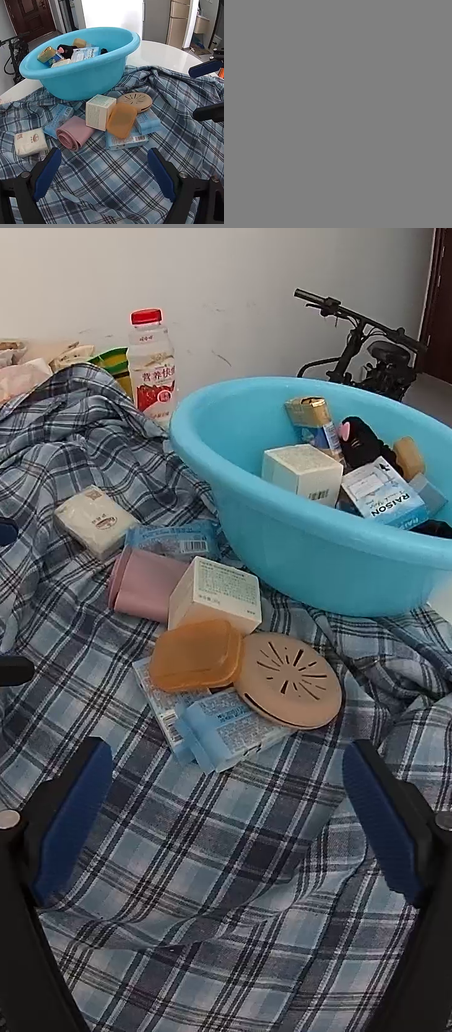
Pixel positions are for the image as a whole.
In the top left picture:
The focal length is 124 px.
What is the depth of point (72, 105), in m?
0.307
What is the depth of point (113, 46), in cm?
35.6
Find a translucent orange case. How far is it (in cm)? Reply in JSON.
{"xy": [121, 123], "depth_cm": 21.3}
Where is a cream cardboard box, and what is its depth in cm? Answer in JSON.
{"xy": [98, 112], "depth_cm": 22.0}
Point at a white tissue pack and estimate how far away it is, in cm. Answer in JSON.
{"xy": [30, 142], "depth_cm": 22.3}
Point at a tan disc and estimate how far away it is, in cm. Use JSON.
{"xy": [135, 101], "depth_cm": 25.0}
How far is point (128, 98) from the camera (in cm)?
27.3
